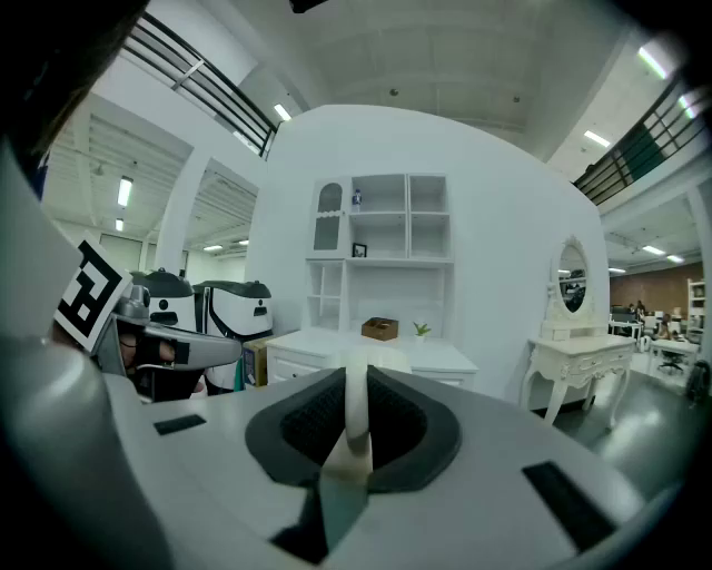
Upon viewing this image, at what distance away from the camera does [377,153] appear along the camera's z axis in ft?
4.450

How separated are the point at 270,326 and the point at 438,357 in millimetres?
1358

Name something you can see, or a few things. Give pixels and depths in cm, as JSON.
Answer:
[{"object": "thin cream wall", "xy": [356, 394], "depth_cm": 9.8}]

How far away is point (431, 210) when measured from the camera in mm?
1186

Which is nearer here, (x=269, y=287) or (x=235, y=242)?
(x=269, y=287)

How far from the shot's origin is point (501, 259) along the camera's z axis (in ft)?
3.355

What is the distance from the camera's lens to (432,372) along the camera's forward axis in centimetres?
60.2

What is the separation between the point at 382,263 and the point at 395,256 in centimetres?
17.7

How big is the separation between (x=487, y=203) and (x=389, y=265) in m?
0.959

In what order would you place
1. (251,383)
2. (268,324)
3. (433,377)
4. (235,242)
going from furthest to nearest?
(235,242) > (268,324) > (251,383) > (433,377)

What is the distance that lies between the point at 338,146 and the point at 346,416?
2.115 m

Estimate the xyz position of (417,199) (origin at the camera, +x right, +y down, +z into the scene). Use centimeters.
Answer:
(47.2, -67.5, 121.4)

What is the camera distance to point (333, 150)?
59.58 inches

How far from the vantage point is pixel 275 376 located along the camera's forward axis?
0.752 m

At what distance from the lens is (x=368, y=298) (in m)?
1.299

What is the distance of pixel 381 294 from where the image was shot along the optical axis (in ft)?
4.193

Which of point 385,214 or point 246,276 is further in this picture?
point 246,276

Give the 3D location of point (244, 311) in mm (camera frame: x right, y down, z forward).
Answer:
(-850, 198, 1105)
